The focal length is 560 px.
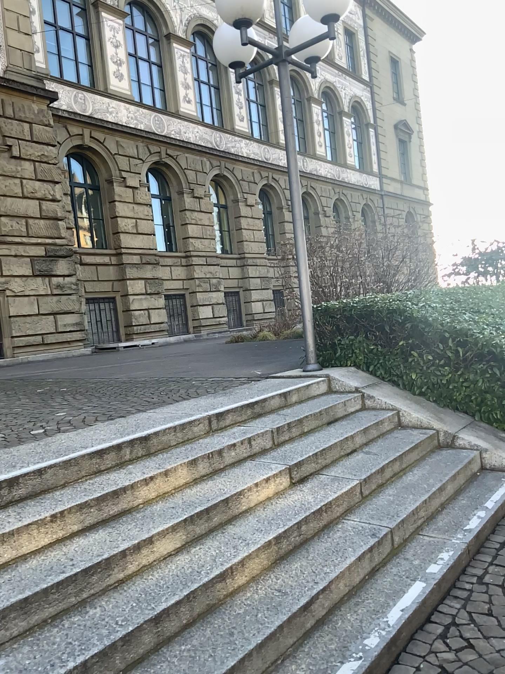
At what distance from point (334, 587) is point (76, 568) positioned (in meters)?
1.19

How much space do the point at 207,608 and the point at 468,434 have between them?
308 centimetres

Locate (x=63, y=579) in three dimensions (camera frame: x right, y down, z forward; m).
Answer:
(-0.78, 1.03, 2.31)

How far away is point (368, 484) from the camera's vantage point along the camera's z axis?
3.71 meters

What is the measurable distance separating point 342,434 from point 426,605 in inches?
66.4

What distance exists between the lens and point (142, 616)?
7.29 ft

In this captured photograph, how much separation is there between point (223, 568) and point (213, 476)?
89 centimetres

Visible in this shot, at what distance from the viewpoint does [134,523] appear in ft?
9.09

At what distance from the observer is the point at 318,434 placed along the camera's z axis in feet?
14.0

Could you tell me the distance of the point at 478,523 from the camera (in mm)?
3445

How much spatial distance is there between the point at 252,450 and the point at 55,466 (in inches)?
52.9

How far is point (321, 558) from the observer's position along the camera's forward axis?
2.88 m

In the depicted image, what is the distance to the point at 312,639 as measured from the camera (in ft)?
7.99

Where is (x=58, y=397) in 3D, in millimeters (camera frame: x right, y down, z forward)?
(-1728, 606, 4992)

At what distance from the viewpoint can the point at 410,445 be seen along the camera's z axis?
14.3 ft

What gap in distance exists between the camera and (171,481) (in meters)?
3.23

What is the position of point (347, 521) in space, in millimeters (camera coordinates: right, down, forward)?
(563, 1125, 3285)
